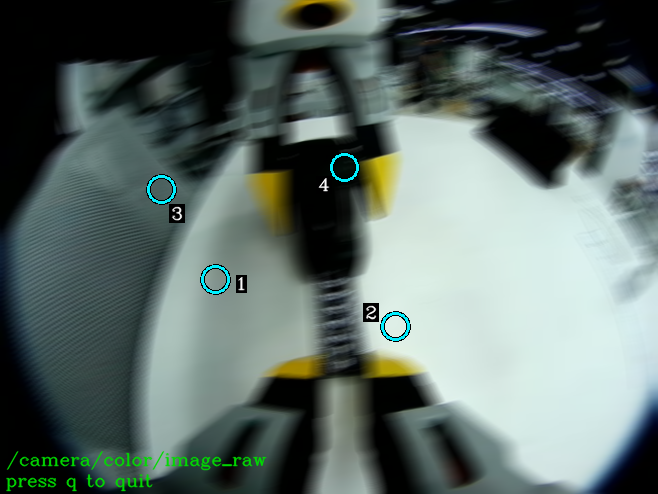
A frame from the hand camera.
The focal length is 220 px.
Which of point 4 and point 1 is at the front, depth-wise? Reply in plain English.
It looks like point 4 is nearer.
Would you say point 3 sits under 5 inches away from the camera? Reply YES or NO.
NO
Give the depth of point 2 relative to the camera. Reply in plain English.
Roughly 5.3 inches.
